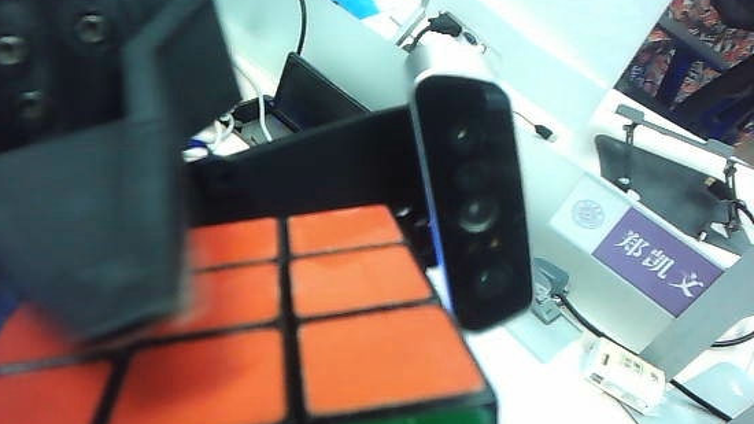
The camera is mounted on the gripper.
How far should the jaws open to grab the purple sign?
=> 7.5 cm.
